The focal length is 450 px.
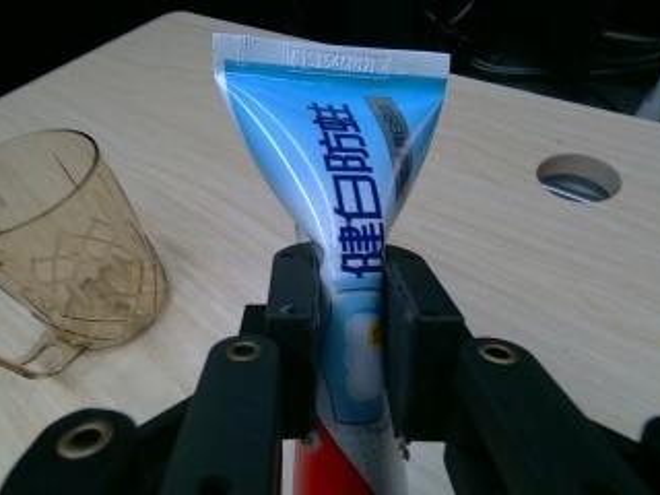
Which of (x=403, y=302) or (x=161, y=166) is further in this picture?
(x=161, y=166)

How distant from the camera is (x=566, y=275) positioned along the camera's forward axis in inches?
10.03

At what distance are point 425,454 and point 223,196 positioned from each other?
0.713ft

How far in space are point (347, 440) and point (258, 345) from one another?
33mm

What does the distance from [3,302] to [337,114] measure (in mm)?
285

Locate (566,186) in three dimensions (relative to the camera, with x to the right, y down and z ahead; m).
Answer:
(0.157, -0.041, 0.310)

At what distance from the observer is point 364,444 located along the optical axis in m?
0.088

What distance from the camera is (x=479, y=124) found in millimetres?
353

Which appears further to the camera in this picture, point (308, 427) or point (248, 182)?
point (248, 182)

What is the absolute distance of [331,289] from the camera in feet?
0.299

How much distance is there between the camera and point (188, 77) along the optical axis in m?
0.460

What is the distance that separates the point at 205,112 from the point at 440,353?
1.279ft

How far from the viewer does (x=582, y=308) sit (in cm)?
24.1

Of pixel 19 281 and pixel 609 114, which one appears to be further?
pixel 609 114

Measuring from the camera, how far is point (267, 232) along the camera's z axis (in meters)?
0.299

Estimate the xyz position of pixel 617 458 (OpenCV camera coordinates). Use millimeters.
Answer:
(31, 23, 51)

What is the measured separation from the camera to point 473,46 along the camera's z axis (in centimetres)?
164.5

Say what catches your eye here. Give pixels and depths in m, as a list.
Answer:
- cup (44, 248): 0.184 m
- toothpaste tube (343, 155): 0.098 m
